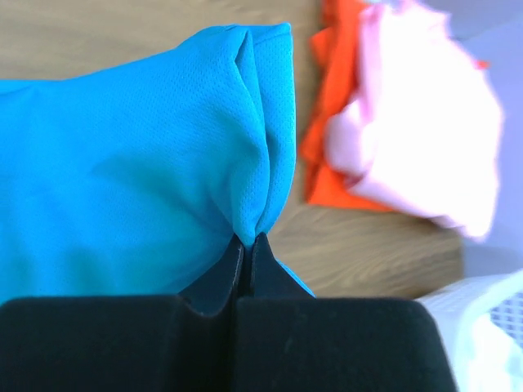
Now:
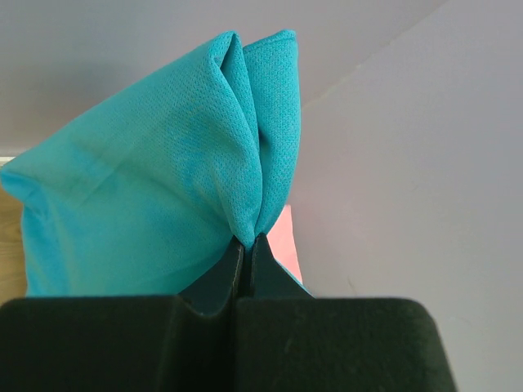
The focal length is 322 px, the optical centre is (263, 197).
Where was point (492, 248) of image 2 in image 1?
out of view
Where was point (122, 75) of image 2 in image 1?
out of view
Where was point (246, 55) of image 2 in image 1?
moved
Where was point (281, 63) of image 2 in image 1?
moved
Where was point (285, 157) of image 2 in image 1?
moved
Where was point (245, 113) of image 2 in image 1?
moved
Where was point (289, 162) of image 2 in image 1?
moved
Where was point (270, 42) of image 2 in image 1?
moved
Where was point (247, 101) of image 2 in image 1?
moved
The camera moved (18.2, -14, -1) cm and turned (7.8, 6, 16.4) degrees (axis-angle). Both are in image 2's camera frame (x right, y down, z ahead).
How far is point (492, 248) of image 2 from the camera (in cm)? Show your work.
Match in image 1: out of view, so can't triangulate
Depth ~ 31.8 cm
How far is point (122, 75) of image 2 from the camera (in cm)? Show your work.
Match in image 1: out of view, so can't triangulate
Depth ~ 27.6 cm
